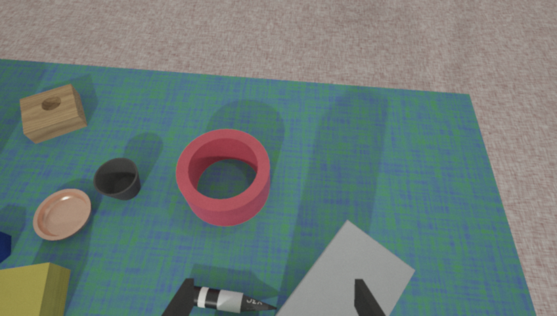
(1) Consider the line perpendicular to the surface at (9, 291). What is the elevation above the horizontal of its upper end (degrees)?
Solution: 90
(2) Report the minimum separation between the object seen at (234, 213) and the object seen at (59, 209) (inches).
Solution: 4
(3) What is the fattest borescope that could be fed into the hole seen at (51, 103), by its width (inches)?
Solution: 1
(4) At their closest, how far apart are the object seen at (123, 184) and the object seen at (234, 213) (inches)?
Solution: 2
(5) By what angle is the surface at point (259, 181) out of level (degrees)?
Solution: 0
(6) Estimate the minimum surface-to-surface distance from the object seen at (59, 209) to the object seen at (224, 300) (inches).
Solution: 5
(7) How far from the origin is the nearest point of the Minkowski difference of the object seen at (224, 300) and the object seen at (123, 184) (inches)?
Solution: 5
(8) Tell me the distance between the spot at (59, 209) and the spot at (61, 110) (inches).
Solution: 5
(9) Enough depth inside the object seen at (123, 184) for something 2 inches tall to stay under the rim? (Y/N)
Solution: N
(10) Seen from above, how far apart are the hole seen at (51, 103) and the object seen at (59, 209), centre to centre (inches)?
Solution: 6
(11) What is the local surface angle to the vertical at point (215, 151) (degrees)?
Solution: 0
